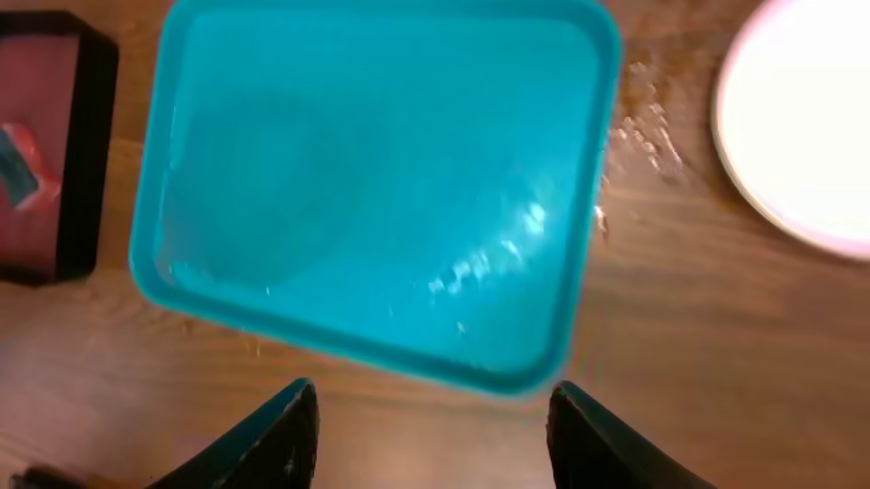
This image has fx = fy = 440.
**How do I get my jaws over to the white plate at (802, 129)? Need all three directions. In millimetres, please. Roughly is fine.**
Right 236 millimeters, up 21 millimeters and forward 214 millimeters.

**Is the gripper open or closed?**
The gripper is open, with a wide gap between its two fingers.

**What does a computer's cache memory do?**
It keeps recently or often used data close at hand so the computer can get to it faster.

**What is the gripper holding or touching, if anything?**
Nothing that can be seen.

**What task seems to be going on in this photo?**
It isn't clear from this photo, but it may be a tabletop task of moving things between containers.

